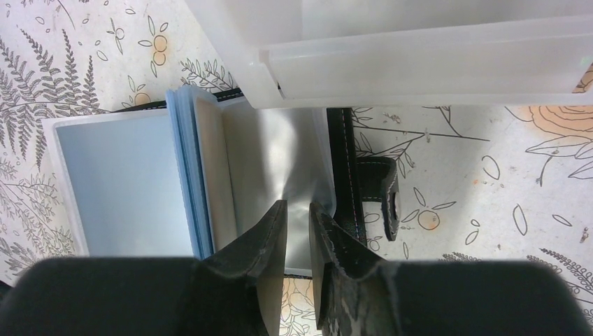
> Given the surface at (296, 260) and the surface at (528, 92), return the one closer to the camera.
surface at (528, 92)
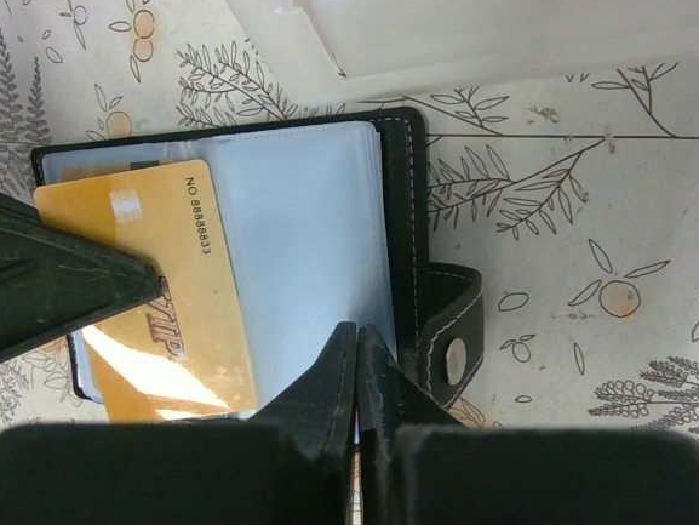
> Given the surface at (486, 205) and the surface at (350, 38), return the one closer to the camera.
surface at (350, 38)
